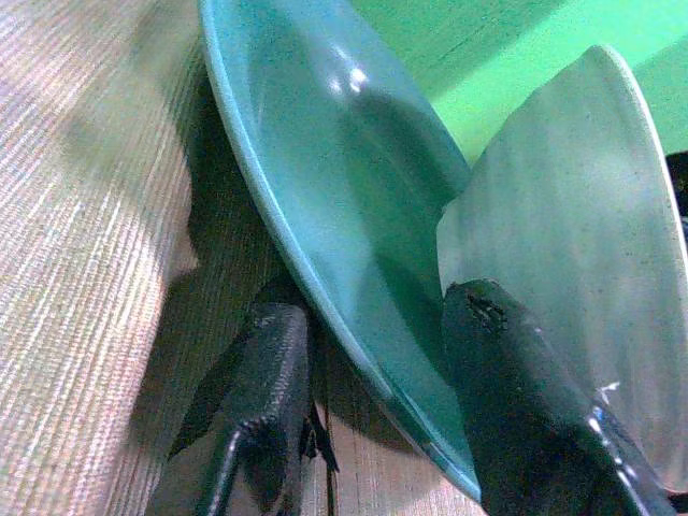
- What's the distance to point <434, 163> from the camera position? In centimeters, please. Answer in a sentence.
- Point <434, 163> has a depth from the camera of 24.8 cm.
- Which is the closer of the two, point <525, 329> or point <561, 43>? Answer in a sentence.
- For point <525, 329> versus point <561, 43>, closer to the camera is point <525, 329>.
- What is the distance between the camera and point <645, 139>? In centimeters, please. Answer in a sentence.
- In camera coordinates, point <645, 139> has a depth of 10.8 cm.
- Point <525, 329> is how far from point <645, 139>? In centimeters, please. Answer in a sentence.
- The distance of point <645, 139> from point <525, 329> is about 7.0 cm.
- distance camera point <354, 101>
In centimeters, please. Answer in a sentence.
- The estimated depth of point <354, 101> from the camera is 21.5 cm.
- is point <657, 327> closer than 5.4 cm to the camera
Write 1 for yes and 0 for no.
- 0
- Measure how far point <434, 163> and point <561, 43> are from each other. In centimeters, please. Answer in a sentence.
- The estimated distance from point <561, 43> to point <434, 163> is 18.3 cm.
